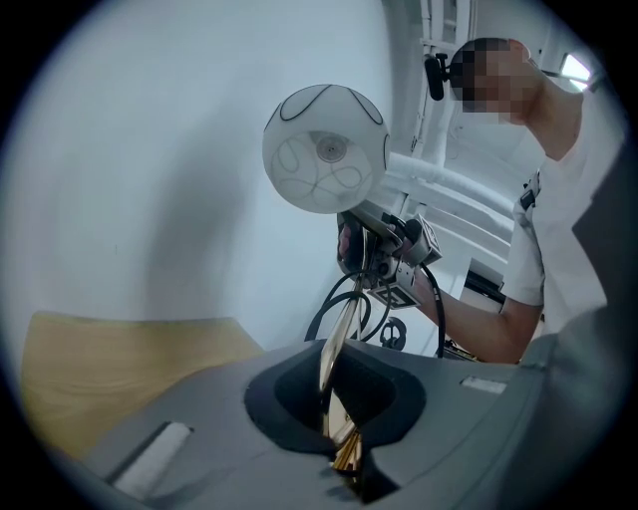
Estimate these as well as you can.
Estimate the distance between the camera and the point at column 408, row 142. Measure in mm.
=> 1372 mm
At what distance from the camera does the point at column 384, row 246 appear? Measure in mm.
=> 208 mm
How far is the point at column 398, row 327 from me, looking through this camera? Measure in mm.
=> 713 mm
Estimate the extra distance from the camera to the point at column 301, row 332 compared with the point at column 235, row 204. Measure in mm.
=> 954 mm
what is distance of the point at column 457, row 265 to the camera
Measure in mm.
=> 1106 mm
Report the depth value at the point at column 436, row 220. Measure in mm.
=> 1240 mm
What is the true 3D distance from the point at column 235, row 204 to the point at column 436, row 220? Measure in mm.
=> 1622 mm
